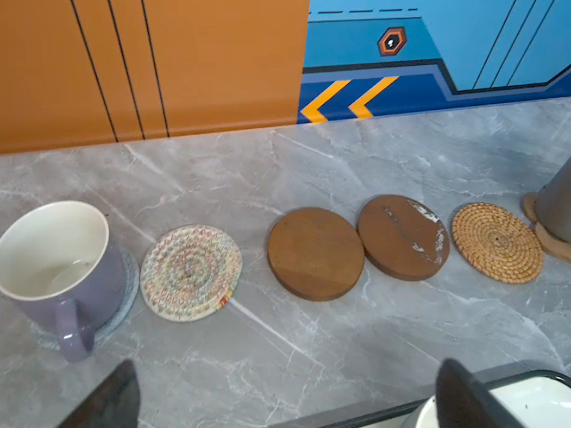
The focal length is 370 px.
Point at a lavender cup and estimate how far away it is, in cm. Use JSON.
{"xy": [58, 260], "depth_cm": 35.3}
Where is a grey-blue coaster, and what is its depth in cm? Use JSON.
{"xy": [130, 269], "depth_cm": 38.4}
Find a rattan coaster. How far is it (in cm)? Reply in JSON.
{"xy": [496, 242], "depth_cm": 44.6}
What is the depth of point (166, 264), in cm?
39.0
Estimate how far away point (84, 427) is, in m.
0.07
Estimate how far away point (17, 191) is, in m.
0.44
